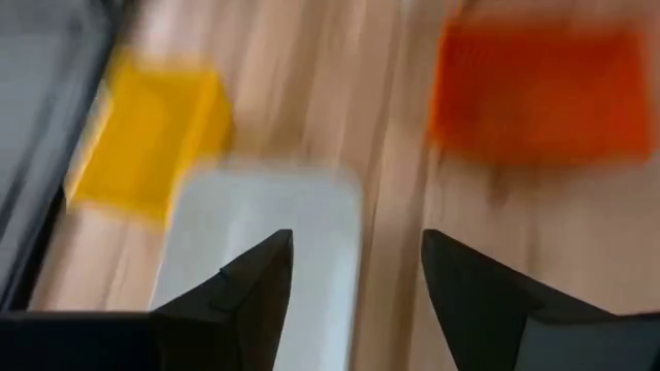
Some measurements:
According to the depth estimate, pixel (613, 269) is 268 millimeters from the camera.
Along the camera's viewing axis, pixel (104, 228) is 362 millimeters out.
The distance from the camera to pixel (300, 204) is 312 millimeters.
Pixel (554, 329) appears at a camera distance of 52 millimeters.
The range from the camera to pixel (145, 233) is 351 millimeters.
